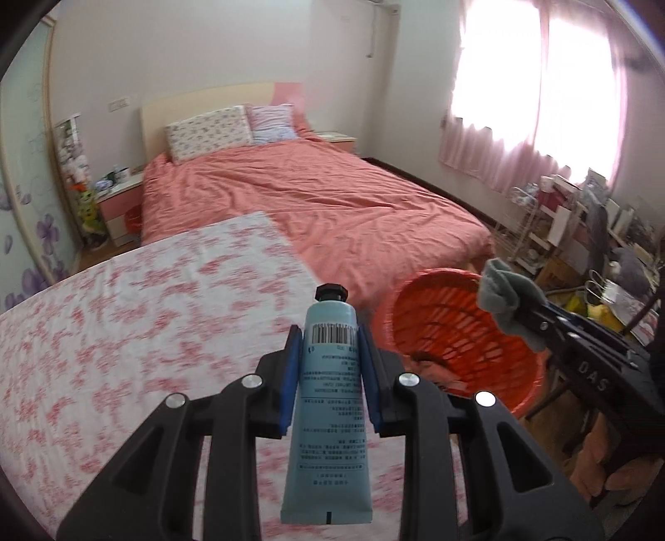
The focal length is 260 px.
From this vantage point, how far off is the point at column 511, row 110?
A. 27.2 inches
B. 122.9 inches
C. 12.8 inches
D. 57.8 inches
D.
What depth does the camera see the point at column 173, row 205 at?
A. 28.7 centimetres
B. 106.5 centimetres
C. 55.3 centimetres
B.
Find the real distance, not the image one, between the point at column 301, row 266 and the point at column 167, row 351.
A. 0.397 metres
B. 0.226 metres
B.
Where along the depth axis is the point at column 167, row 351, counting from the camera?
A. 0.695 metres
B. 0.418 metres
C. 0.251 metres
C.
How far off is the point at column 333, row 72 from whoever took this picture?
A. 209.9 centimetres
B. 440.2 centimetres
A.
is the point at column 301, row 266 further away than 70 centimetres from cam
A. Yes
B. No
B.
